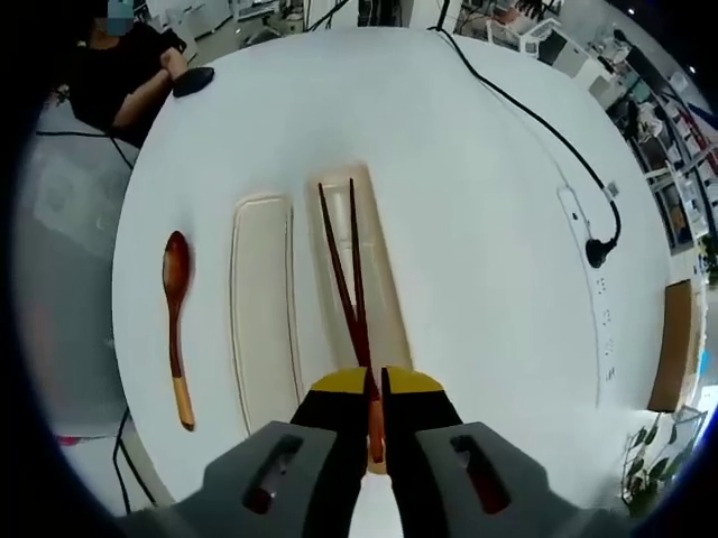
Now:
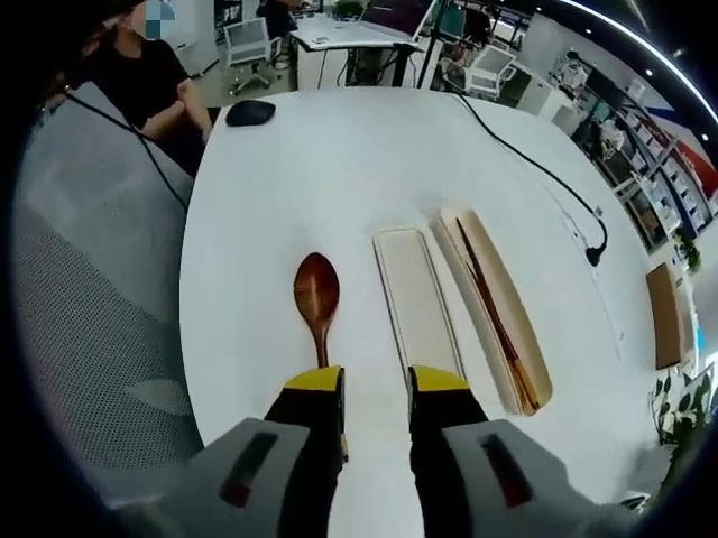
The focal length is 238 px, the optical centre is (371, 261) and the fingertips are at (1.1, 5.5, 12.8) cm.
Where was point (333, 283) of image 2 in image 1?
[184, 264]
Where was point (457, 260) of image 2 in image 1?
[322, 234]
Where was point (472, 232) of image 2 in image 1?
[360, 197]
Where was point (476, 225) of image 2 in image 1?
[366, 187]
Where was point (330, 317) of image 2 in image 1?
[181, 300]
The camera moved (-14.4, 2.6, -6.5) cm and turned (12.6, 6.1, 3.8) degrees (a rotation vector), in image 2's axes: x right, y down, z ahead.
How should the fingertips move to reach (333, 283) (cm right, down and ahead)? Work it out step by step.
Same point in image 1: (184, 264)
Lens distortion: too large to triangulate
Depth by eye ≈ 20.3 cm
Right of the camera = (x - centre x) * depth / focal length = (333 - 371) * 20.3 / 238 = -3.2 cm
Down from the camera = (y - centre y) * depth / focal length = (283 - 261) * 20.3 / 238 = 1.9 cm
From the fingertips = (right, down, depth) - fingertips = (-3.2, 1.9, 20.3) - (1.1, 5.5, 12.8) = (-4.3, -3.6, 7.5) cm
Between the fingers? no
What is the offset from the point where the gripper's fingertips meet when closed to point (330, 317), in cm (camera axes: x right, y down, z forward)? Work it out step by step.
Same point in image 1: (181, 300)
Lens distortion: too large to triangulate
Depth by eye ≈ 19.3 cm
Right of the camera ≈ -3.4 cm
Down from the camera ≈ 4.7 cm
From the fingertips = (right, down, depth) - fingertips = (-3.4, 4.7, 19.3) - (1.1, 5.5, 12.8) = (-4.5, -0.8, 6.5) cm
Between the fingers? no
